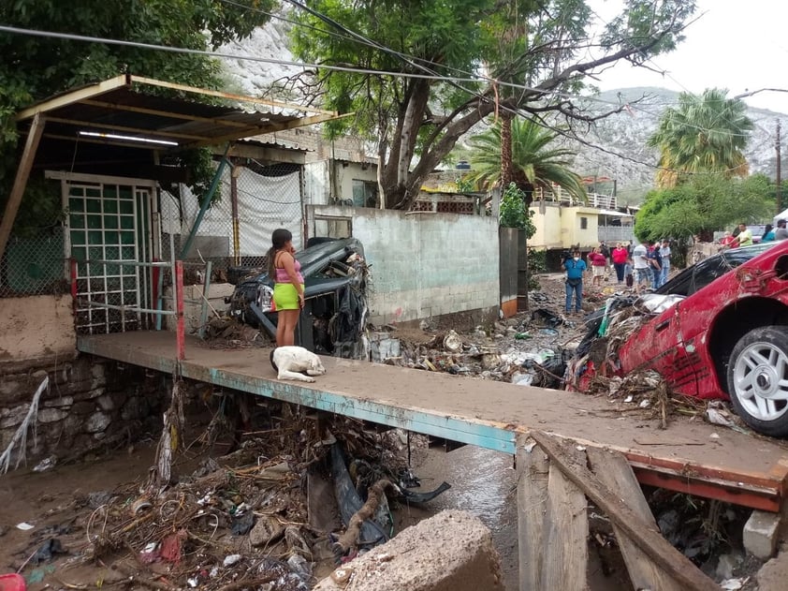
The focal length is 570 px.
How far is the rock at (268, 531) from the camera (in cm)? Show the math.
Opposite edges: (249, 531), (283, 531)
Actual size ≈ 27.7 cm
Size in the image = 283 - 249 = 34 px
Depth = focal length × actual size / size in the image = 570 × 27.7 / 34 = 464.4 cm
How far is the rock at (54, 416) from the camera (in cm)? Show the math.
Opposite edges: (37, 417), (68, 413)
Actual size ≈ 39.0 cm
Size in the image = √((68 - 37)² + (417 - 413)²) = 31 px
Depth = focal length × actual size / size in the image = 570 × 39.0 / 31 = 717.1 cm
